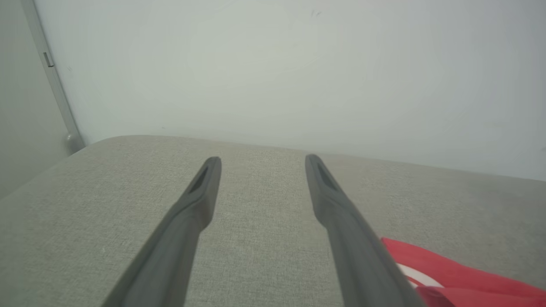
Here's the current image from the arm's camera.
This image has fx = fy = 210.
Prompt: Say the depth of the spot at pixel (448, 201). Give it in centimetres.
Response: 31.7 centimetres

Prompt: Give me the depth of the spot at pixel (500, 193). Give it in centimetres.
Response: 35.7 centimetres

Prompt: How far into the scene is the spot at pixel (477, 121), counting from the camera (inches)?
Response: 21.6 inches

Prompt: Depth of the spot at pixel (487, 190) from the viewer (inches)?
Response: 14.1 inches

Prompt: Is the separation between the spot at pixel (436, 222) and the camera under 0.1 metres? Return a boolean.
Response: False

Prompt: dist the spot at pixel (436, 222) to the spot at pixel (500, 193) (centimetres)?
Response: 20.2 centimetres

